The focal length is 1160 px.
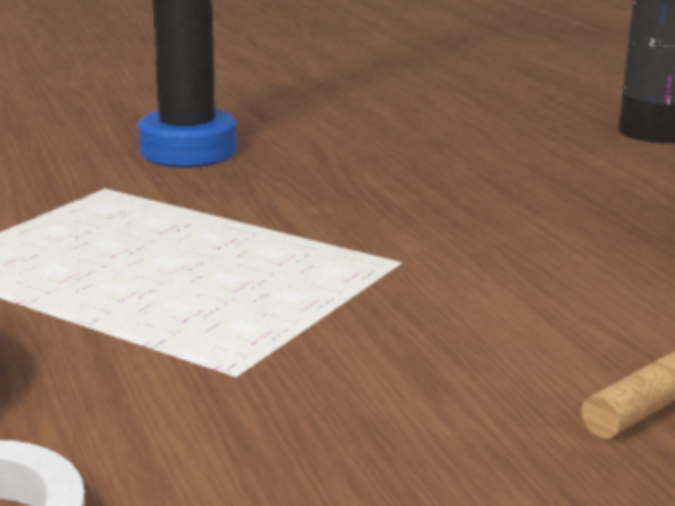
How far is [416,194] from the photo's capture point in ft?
3.313

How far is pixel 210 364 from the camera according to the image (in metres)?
0.719

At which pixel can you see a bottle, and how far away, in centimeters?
(674, 11), 110.4 centimeters

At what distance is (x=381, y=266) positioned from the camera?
86.3 cm

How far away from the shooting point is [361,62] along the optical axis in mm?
1453

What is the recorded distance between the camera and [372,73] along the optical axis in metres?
1.402

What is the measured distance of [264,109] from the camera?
1252 millimetres

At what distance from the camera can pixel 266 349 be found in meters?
0.738

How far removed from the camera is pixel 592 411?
2.118 ft
